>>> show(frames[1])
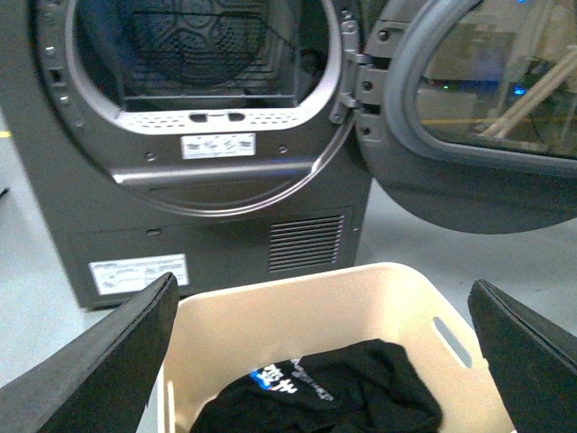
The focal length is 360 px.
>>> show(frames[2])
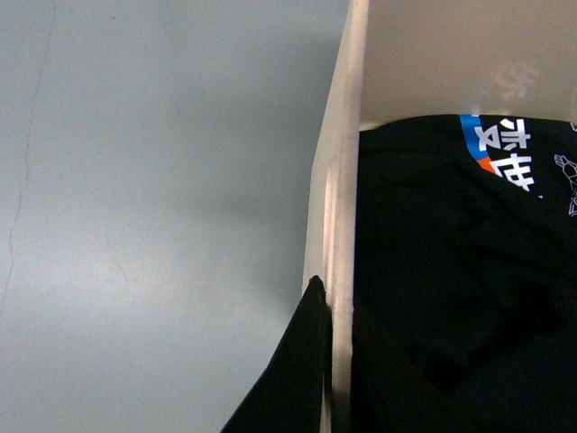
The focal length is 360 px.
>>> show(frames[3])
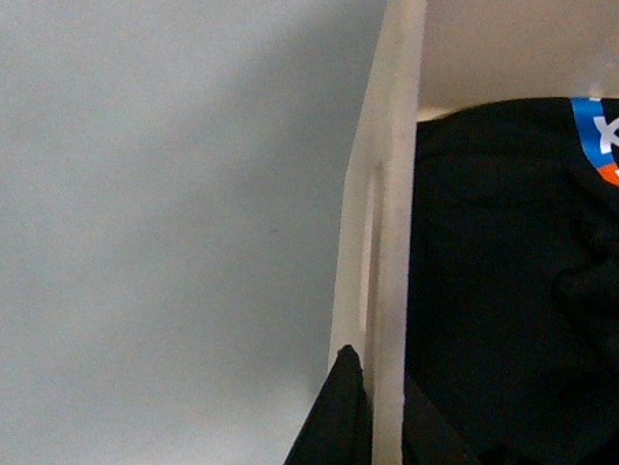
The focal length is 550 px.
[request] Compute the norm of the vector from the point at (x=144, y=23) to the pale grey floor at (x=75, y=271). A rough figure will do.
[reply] 16 centimeters
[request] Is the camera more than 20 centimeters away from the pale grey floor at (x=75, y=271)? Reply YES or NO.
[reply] YES
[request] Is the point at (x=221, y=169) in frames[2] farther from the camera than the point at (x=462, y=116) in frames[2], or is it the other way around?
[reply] The point at (x=221, y=169) in frames[2]
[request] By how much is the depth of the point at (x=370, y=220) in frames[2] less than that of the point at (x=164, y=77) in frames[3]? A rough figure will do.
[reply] 8 centimeters
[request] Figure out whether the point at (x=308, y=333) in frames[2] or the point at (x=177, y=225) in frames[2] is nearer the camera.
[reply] The point at (x=308, y=333) in frames[2]
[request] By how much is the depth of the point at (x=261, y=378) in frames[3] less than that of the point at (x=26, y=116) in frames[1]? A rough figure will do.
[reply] 18 centimeters
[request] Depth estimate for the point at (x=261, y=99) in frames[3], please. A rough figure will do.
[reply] 34 centimeters
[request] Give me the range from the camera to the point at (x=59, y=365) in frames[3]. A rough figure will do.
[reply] 31 centimeters
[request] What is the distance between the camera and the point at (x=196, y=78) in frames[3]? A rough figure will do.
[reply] 34 centimeters
